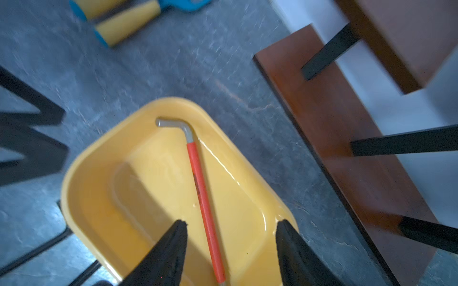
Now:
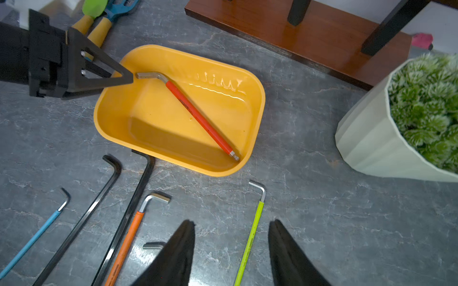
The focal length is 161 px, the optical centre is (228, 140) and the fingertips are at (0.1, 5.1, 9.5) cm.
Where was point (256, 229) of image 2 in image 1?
out of view
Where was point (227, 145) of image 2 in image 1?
[221, 270]
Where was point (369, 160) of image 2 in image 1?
out of view
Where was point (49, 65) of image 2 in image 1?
out of view
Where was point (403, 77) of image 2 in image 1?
out of view
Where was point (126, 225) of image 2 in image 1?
out of view
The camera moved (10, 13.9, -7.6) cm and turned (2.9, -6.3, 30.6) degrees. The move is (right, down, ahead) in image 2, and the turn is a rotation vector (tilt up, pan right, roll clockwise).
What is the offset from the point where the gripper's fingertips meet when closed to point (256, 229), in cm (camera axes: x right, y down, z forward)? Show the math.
Same point in image 1: out of view, so can't triangulate
Depth by eye ~ 24.9 cm
Right of the camera ~ 4.2 cm
Down from the camera ~ 12.9 cm
From the fingertips = (right, down, depth) - fingertips = (4.2, 12.9, 24.9) - (0.1, 5.1, 9.5) = (4.1, 7.8, 15.4) cm
Between the fingers? no
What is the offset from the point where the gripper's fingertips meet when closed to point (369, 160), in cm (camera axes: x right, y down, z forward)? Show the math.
Same point in image 1: out of view, so can't triangulate
Depth by eye ~ 21.6 cm
Right of the camera ~ 18.9 cm
Down from the camera ~ 2.5 cm
From the fingertips = (right, down, depth) - fingertips = (18.9, 2.5, 21.6) - (0.1, 5.1, 9.5) = (18.8, -2.6, 12.1) cm
Between the fingers? no
